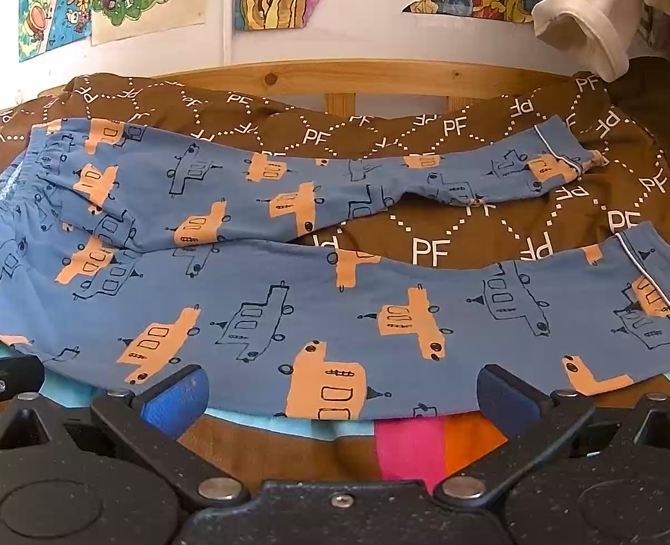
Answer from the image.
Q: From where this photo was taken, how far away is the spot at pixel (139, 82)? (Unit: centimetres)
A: Somewhere near 53.8 cm.
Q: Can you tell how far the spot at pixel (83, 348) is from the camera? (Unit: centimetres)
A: About 26.6 cm.
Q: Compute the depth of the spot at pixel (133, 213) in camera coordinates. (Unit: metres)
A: Somewhere near 0.388 m.
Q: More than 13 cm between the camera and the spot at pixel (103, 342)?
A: Yep.
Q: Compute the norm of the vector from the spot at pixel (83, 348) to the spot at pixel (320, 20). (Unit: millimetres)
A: Somewhere around 610 mm.
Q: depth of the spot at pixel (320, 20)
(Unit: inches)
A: It's 24.0 in away.
